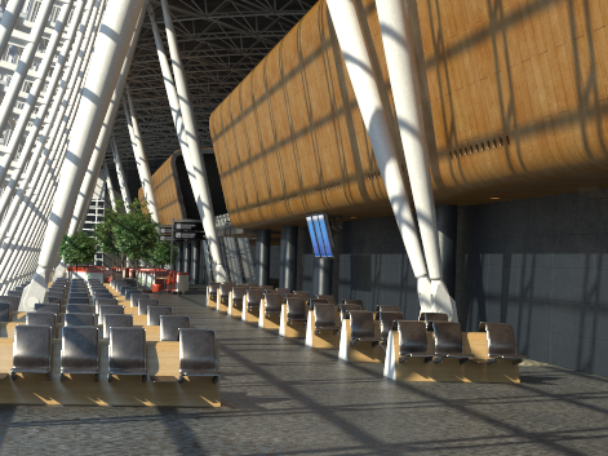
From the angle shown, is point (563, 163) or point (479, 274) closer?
point (563, 163)

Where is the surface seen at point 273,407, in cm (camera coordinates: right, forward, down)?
(-36, 1314, 208)

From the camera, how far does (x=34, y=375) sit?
12.7 m

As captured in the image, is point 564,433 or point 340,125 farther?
point 340,125

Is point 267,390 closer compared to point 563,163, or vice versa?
point 267,390

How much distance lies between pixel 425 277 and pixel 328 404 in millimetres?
9374

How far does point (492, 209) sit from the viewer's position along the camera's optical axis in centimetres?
2384

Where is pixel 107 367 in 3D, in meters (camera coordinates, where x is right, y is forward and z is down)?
(-2.25, 12.91, 1.60)

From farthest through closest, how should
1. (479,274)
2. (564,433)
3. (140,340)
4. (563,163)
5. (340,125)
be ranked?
(340,125) → (479,274) → (563,163) → (140,340) → (564,433)

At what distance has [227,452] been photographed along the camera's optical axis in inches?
391

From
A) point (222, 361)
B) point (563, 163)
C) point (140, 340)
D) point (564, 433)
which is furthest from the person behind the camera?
point (222, 361)

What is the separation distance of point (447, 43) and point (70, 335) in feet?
31.2

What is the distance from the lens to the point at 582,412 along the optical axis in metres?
13.9

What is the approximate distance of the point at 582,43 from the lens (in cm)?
1495

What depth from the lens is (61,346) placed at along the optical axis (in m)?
12.9

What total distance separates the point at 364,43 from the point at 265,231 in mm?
25702

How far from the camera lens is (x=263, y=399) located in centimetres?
1383

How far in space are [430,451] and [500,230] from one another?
13323 mm

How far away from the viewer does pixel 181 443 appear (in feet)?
33.8

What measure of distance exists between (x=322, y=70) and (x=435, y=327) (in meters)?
12.5

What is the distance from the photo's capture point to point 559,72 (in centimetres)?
1576

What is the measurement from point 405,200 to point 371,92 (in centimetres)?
231

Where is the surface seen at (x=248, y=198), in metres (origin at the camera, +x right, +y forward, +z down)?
(-2.14, 43.62, -1.13)
